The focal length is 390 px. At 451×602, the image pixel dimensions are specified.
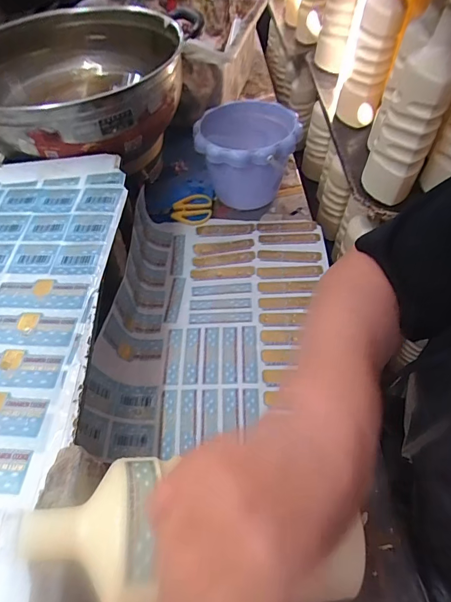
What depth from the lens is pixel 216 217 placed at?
0.64 meters

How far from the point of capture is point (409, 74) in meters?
0.55

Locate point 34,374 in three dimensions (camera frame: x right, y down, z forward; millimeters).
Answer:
(-166, 65, 330)

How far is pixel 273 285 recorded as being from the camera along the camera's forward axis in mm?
556

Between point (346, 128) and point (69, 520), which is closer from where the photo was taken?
point (69, 520)

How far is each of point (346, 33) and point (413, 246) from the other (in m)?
0.77

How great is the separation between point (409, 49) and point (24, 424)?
0.65 metres

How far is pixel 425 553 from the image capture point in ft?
0.90

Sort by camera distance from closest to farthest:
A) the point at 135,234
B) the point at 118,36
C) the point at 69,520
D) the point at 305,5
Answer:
the point at 69,520 → the point at 135,234 → the point at 118,36 → the point at 305,5

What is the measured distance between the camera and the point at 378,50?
70.1 centimetres

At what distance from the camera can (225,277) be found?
0.57 metres

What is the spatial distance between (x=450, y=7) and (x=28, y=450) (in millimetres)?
633

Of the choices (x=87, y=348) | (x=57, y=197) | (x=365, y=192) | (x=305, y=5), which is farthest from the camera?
(x=305, y=5)

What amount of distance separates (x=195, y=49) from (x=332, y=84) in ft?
1.21

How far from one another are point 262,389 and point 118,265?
220 millimetres

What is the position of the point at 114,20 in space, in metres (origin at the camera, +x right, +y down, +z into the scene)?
(-0.180, -0.441, 0.694)

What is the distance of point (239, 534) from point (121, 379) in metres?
0.34

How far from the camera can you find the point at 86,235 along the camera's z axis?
1.435ft

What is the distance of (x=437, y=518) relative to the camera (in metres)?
0.25

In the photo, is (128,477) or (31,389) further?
(31,389)

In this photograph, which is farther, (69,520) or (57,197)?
(57,197)

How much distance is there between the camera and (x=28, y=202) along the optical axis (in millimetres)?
485

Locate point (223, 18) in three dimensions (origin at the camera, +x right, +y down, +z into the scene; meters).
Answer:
(-0.006, -0.603, 0.945)
